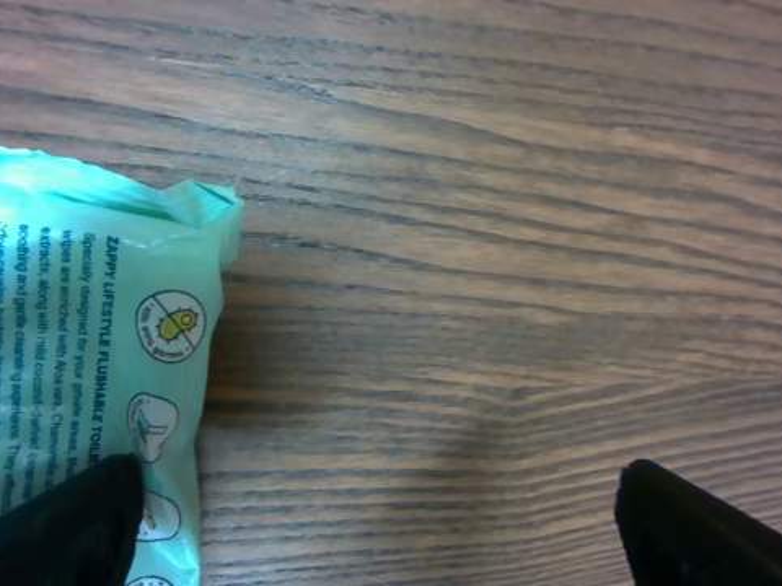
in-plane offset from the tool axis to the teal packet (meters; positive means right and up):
-0.056, 0.038
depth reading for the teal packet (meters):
0.087
